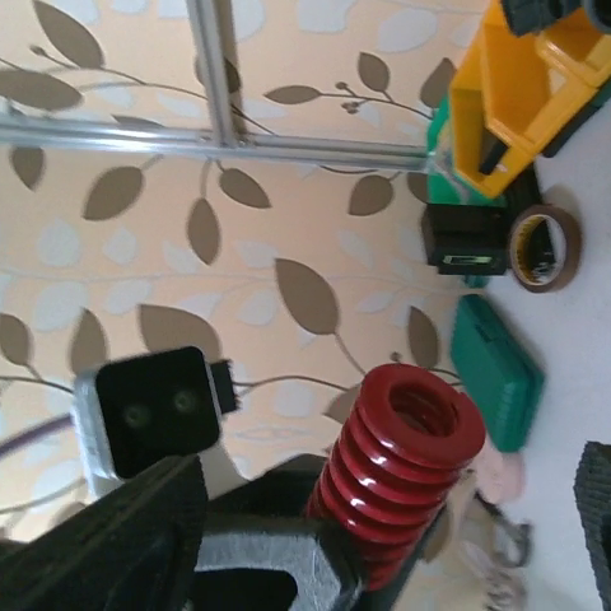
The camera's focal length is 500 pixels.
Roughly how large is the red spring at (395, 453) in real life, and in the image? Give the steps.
True size ≈ 4.1 cm
Opposite edges: (346, 527), (444, 382)
Size in pixels = √((444 - 346)² + (527 - 382)²) = 175 px
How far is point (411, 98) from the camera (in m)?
0.74
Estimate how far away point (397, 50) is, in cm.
64.9
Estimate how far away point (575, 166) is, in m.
0.54
